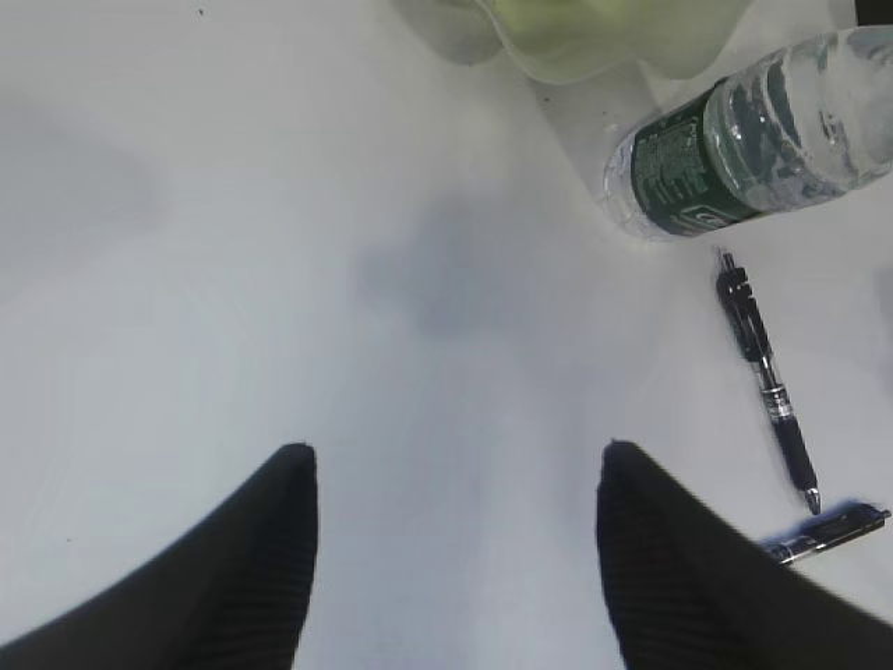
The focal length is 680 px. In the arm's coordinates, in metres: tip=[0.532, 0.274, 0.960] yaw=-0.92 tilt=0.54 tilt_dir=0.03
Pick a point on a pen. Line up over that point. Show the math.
Pen: at (736, 296)
Where the gripper would land: (312, 412)
Offset right in the image ~ 0.218 m
Offset up in the image ~ 0.058 m
Image right, in the arm's axes = (cos(yaw), sin(yaw)) = (cos(-0.92), sin(-0.92)) = (0.606, -0.796)
Image up, in the arm's axes = (-sin(yaw), cos(yaw)) = (0.796, 0.606)
Move = offset right * image right + offset up * image up = 0.218 * (0.606, -0.796) + 0.058 * (0.796, 0.606) = (0.178, -0.138) m
Goal = tip + move = (0.532, 0.274) + (0.178, -0.138) = (0.710, 0.136) m
Distance to move = sqrt(0.178**2 + (-0.138)**2) = 0.225 m
Lined up before the move (within 0.02 m)? 0.225 >= 0.02, so no
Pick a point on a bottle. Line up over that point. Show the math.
Bottle: at (791, 133)
Where the gripper would land: (312, 412)
Offset right in the image ~ 0.152 m
Offset up in the image ~ 0.105 m
Image right, in the arm's axes = (cos(yaw), sin(yaw)) = (cos(-0.92), sin(-0.92)) = (0.606, -0.796)
Image up, in the arm's axes = (-sin(yaw), cos(yaw)) = (0.796, 0.606)
Move = offset right * image right + offset up * image up = 0.152 * (0.606, -0.796) + 0.105 * (0.796, 0.606) = (0.176, -0.057) m
Goal = tip + move = (0.532, 0.274) + (0.176, -0.057) = (0.708, 0.217) m
Distance to move = sqrt(0.176**2 + (-0.057)**2) = 0.185 m
Lined up before the move (within 0.02 m)? 0.185 >= 0.02, so no
